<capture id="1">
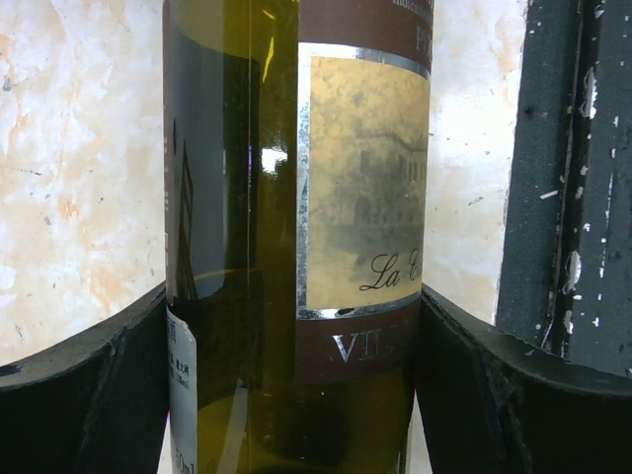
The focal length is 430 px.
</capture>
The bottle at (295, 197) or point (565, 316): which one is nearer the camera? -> the bottle at (295, 197)
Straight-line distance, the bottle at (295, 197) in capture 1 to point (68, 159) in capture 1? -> approx. 18.3 centimeters
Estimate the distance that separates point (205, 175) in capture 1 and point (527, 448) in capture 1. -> approx. 7.9 centimeters
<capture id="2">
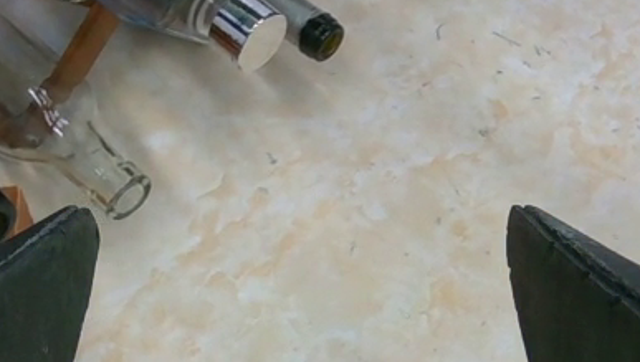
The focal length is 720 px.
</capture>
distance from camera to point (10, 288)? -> approx. 10.5 centimeters
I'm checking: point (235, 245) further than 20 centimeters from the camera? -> yes
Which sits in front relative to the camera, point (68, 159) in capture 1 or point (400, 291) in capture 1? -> point (400, 291) in capture 1
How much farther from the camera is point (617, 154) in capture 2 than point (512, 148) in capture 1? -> 35.5 centimeters
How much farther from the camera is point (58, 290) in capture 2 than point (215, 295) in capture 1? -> 3.3 centimeters
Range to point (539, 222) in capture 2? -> approx. 13.4 centimeters
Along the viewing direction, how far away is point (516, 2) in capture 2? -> approx. 59.9 centimeters
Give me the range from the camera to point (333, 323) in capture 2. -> approx. 42.1 centimeters
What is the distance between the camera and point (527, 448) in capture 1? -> approx. 7.1 centimeters
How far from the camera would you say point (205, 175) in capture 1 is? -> approx. 9.2 centimeters
